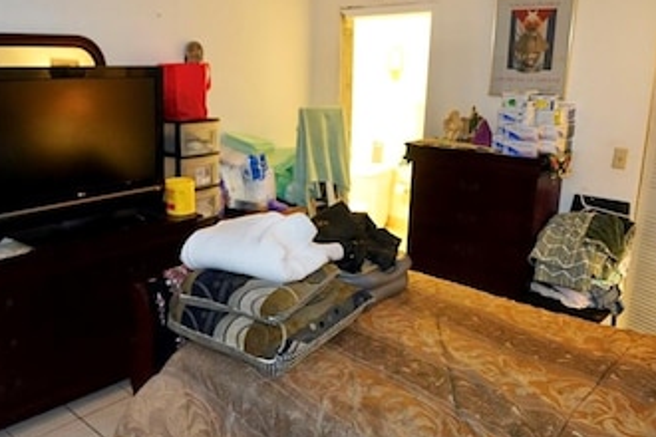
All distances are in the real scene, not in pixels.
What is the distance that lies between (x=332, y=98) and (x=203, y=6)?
1221 mm

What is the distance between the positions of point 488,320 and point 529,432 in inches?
23.9

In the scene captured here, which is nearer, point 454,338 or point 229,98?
point 454,338

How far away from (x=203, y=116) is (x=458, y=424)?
223cm

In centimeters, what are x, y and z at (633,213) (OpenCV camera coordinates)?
(156, -4, 325)

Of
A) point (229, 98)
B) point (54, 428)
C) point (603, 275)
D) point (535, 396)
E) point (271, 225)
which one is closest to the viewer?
point (535, 396)

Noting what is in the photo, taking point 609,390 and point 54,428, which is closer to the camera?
point 609,390

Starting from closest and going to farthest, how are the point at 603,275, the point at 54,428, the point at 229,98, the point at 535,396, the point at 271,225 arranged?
the point at 535,396 → the point at 271,225 → the point at 54,428 → the point at 603,275 → the point at 229,98

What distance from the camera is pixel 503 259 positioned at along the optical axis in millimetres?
3256

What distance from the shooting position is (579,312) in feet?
10.0

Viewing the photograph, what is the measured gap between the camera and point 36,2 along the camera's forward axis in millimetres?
2479

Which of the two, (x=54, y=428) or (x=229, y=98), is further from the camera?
(x=229, y=98)

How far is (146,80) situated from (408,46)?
2.78 meters

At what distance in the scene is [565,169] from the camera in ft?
10.8

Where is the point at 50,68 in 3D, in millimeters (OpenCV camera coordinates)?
(-1221, -661, 2313)

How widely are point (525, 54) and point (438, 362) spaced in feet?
7.32

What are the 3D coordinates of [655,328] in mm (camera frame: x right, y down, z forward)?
(1683, 568, 3320)

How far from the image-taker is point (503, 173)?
316cm

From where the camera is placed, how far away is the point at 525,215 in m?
3.14

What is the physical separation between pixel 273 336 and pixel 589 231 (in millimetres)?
2033

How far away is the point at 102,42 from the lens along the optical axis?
2779mm

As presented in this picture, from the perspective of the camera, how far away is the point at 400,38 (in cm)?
487

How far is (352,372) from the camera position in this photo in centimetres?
167
